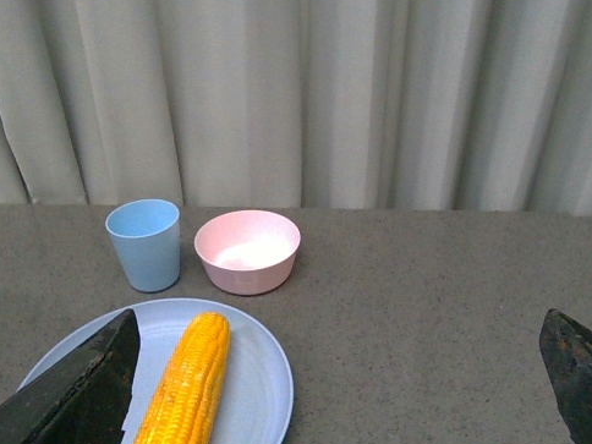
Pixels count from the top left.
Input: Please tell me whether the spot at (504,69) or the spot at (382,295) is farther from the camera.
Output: The spot at (504,69), it's more distant.
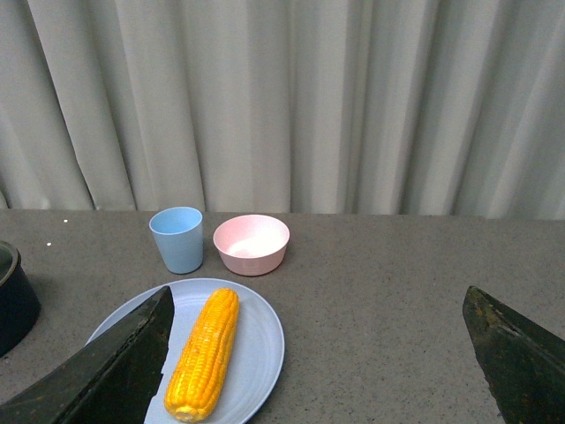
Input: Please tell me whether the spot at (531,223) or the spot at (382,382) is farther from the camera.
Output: The spot at (531,223), it's more distant.
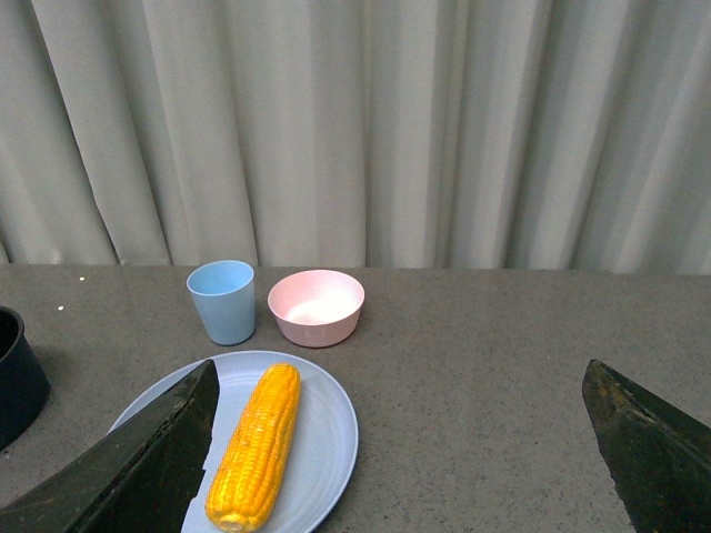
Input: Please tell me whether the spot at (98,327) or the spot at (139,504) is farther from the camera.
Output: The spot at (98,327), it's more distant.
